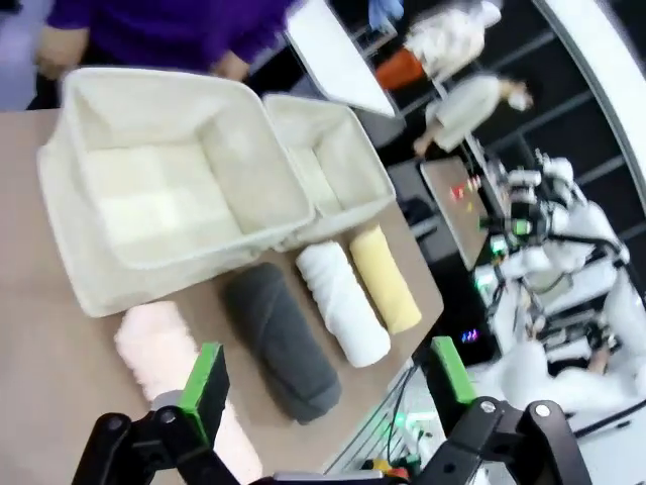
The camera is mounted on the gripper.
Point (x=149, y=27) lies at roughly 461 mm from the camera.
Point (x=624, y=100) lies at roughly 2659 mm from the camera.
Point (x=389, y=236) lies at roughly 922 mm from the camera.
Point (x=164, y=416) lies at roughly 92 mm from the camera.
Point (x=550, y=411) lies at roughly 85 mm from the camera.
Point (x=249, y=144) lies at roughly 501 mm from the camera.
